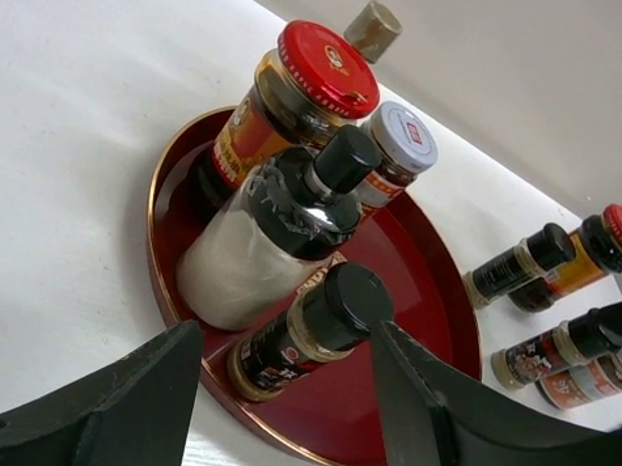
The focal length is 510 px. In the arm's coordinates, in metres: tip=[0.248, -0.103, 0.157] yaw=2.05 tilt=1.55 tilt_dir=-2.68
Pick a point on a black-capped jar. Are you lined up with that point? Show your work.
Black-capped jar: pixel (331, 317)
Spot straight below the gripper: (110, 463)
Error right in the image ≈ 0.055 m
Error up in the image ≈ 0.050 m
Image right, in the arm's axes = (cos(yaw), sin(yaw)) = (cos(2.05), sin(2.05)) = (-0.461, 0.887)
Image up, in the arm's axes = (-sin(yaw), cos(yaw)) = (-0.887, -0.461)
Move = error right × image right + error up × image up = 0.055 × (-0.461, 0.887) + 0.050 × (-0.887, -0.461) = (-0.070, 0.026) m
New position = tip + move = (0.248, -0.103) + (-0.070, 0.026) = (0.178, -0.077) m
Length of the move = √((-0.070)² + 0.026²) = 0.075 m
Lined up (within 0.02 m)? 0.075 ≥ 0.02, so no
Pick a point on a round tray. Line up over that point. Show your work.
Round tray: pixel (324, 419)
Spot straight below the gripper: (110, 463)
Error right in the image ≈ 0.126 m
Error up in the image ≈ 0.049 m
Image right, in the arm's axes = (cos(yaw), sin(yaw)) = (cos(2.05), sin(2.05)) = (-0.461, 0.887)
Image up, in the arm's axes = (-sin(yaw), cos(yaw)) = (-0.887, -0.461)
Move = error right × image right + error up × image up = 0.126 × (-0.461, 0.887) + 0.049 × (-0.887, -0.461) = (-0.102, 0.089) m
New position = tip + move = (0.248, -0.103) + (-0.102, 0.089) = (0.146, -0.014) m
Length of the move = √((-0.102)² + 0.089²) = 0.135 m
Lined up to begin with (within 0.02 m)? 0.135 ≥ 0.02, so no
